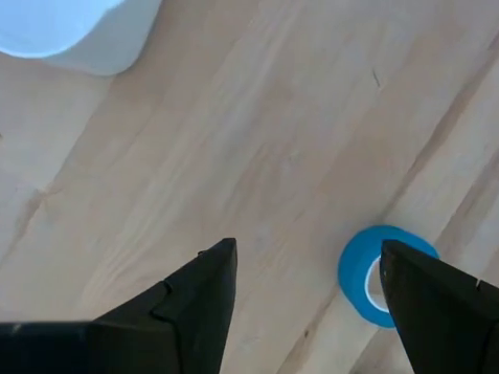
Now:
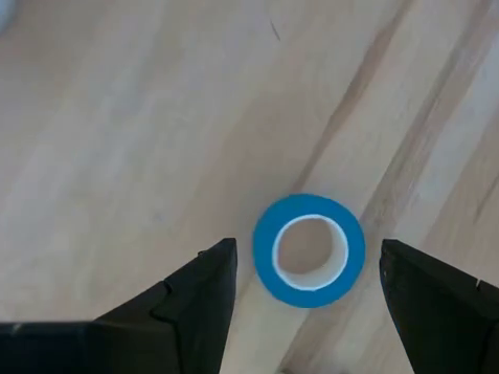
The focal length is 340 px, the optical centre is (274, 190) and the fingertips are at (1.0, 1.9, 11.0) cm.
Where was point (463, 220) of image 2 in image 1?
out of view
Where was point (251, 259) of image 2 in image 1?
[334, 279]
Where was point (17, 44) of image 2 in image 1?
[144, 82]
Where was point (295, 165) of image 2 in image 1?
[381, 199]
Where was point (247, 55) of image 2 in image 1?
[349, 99]
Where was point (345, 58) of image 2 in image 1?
[435, 104]
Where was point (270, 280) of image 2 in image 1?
[358, 301]
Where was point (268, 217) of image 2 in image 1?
[354, 244]
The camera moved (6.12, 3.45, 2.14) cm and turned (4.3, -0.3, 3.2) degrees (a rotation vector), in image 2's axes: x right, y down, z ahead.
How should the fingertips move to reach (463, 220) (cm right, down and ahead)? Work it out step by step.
In image 1: out of view, so can't triangulate
Depth ≈ 22.2 cm
Right of the camera ≈ 12.5 cm
Down from the camera ≈ 2.0 cm
Offset = (right, down, depth) - fingertips = (12.5, 2.0, 22.2) - (1.0, 1.9, 11.0) = (11.5, 0.1, 11.2) cm
Between the fingers? no
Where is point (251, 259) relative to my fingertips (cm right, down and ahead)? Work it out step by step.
In image 1: (334, 279)
Lens distortion: small
Without the rotation = (334, 279) rotated by (-4.3, 0.3, -3.2) degrees = (343, 303)
Shift in x = 343 - 251 = 92 px
Pixels from centre = 343 - 274 = 69 px
Depth = (focal length * move right - pixels from centre * move ahead) / shift = (340 * 6.12 - 69 * 2.14) / 92 = (2080.8 - 147.66) / 92 = 1933.14 / 92 = 21.0 cm
Right of the camera = (x - centre x) * depth / focal length = (251 - 274) * 21.0 / 340 = -1.4 cm
Down from the camera = (y - centre y) * depth / focal length = (259 - 190) * 21.0 / 340 = 4.3 cm
Offset = (right, down, depth) - fingertips = (-1.4, 4.3, 21.0) - (1.0, 1.9, 11.0) = (-2.4, 2.4, 10.0) cm
Between the fingers? no
